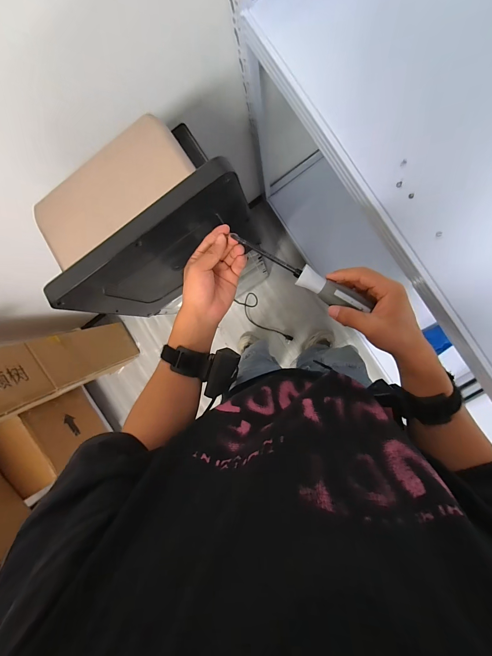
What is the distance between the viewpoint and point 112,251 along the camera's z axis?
389mm

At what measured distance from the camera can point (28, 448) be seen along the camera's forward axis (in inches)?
41.29

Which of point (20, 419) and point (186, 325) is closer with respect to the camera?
point (186, 325)

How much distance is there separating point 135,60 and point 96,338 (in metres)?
0.988

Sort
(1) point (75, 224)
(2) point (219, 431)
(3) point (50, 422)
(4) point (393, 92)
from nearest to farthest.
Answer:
(2) point (219, 431), (1) point (75, 224), (4) point (393, 92), (3) point (50, 422)

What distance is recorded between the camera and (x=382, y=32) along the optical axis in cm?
62.5

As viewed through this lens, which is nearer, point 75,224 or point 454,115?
point 75,224

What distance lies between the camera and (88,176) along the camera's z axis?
1.283ft

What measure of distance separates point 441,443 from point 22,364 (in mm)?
1069

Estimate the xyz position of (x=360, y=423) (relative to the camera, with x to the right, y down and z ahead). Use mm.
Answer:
(123, 103, 300)

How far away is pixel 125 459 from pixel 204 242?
27.5 cm

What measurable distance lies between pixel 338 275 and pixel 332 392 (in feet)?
0.470

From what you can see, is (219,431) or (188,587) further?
(219,431)

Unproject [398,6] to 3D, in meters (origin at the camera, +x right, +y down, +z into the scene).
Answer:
(0.323, -0.680, 0.587)

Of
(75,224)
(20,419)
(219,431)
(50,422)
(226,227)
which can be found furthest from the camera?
(50,422)

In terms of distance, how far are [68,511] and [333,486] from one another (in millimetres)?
236

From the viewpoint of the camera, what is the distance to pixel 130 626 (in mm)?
163

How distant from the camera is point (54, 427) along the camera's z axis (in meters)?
1.171

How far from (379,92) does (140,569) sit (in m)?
0.981

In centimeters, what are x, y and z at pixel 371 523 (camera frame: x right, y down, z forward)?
(9.3, 14.6, 20.7)

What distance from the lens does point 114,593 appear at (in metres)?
0.176

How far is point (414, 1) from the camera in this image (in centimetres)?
57.0

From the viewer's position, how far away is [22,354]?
34.31 inches
